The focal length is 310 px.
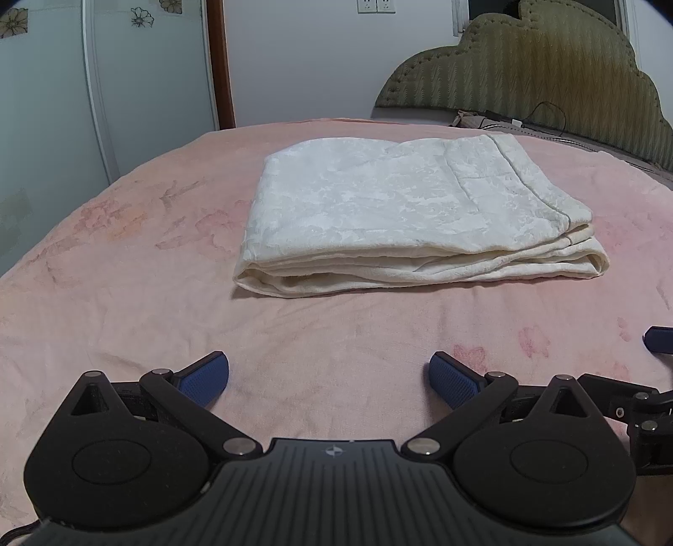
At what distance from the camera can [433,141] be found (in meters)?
0.318

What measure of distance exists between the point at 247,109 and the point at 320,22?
0.580 metres

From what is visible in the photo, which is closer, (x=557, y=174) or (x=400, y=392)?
(x=400, y=392)

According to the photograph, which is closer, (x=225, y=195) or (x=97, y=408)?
(x=97, y=408)

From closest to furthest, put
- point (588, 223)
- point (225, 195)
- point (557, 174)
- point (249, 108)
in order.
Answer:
point (588, 223) → point (225, 195) → point (557, 174) → point (249, 108)

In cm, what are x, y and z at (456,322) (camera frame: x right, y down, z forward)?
(6.9, 2.3, 16.4)

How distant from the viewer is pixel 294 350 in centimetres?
15.4

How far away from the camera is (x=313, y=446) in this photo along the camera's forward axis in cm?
6.3

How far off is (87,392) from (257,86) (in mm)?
1606

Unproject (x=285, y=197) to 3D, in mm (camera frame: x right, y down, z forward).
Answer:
(-32, -58, 206)

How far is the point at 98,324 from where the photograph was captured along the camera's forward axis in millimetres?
163

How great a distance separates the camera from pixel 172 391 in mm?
78

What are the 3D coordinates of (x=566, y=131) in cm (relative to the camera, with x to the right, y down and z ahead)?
(116.6, -75.1, 109.3)

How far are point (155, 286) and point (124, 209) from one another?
18.6cm

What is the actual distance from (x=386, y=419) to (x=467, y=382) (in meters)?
0.040

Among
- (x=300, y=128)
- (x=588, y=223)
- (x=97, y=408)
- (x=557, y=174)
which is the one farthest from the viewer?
(x=300, y=128)

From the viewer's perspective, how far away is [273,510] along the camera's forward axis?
0.142 ft

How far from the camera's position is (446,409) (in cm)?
12.3

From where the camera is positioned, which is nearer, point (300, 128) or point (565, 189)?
point (565, 189)

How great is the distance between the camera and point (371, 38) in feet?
3.573

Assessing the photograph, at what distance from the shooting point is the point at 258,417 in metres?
0.124

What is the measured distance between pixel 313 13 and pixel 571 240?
4.933 feet

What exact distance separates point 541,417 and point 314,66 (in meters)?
1.551
